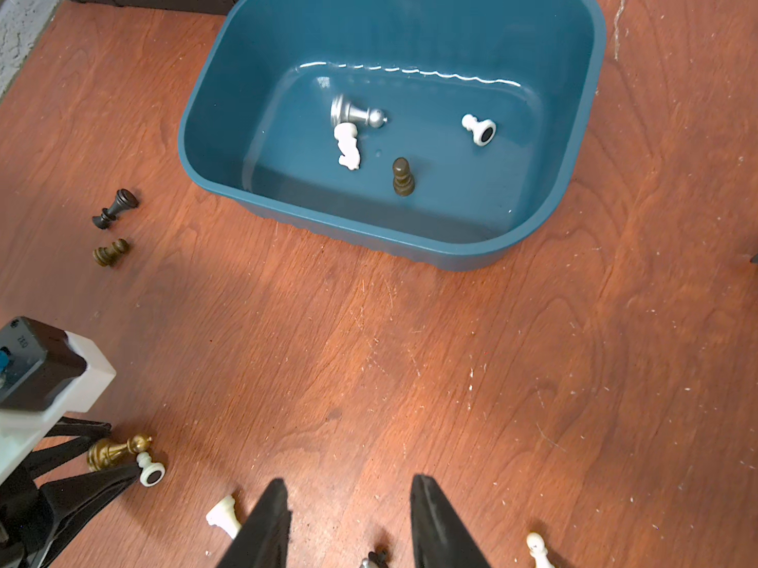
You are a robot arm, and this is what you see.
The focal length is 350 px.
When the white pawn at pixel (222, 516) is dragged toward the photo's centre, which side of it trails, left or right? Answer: Left
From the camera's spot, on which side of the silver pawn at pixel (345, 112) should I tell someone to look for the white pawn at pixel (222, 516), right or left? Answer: Left
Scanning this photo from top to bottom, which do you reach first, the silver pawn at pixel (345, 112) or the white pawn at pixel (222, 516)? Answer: The silver pawn
